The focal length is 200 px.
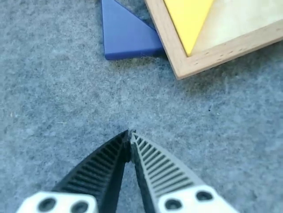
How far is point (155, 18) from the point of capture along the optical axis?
0.124 metres

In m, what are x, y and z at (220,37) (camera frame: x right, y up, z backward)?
(0.046, 0.040, -0.118)

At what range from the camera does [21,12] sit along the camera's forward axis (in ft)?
0.512

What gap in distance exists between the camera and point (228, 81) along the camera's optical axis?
12.5 centimetres

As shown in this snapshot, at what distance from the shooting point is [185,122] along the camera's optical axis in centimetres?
12.8

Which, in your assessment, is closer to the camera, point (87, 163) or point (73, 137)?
point (87, 163)

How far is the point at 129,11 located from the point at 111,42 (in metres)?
0.024

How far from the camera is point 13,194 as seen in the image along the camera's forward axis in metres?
0.148

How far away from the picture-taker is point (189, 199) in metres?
0.073

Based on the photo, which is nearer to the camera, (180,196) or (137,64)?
(180,196)

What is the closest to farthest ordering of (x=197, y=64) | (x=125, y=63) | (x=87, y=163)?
(x=87, y=163) → (x=197, y=64) → (x=125, y=63)

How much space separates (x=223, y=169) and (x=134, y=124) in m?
0.062

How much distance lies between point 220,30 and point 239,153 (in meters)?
0.074

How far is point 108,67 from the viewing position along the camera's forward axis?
140 millimetres

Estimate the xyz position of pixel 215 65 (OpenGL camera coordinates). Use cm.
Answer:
(4.3, 2.4, -11.8)

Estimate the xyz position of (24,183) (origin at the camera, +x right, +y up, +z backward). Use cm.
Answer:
(-8.7, -5.7, -14.7)

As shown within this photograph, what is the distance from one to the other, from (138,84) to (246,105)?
6.9 cm

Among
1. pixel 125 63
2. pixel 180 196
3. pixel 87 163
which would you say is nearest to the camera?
pixel 180 196

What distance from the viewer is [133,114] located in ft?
0.443

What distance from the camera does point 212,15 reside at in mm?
119

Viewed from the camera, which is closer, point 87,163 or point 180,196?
point 180,196

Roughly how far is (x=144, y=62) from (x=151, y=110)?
0.033 meters

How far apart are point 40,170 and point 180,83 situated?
0.384ft
